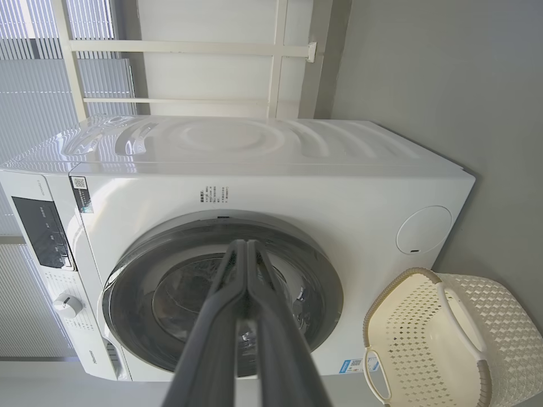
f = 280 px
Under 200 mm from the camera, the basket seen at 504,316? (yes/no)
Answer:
No
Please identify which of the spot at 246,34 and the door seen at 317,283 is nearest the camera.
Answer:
The door seen at 317,283
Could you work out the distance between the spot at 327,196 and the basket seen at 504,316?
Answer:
Approx. 275 mm
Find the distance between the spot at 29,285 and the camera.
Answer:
Approx. 1412 mm
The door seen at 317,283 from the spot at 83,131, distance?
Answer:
Approx. 552 mm
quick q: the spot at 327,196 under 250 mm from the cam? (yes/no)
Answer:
No
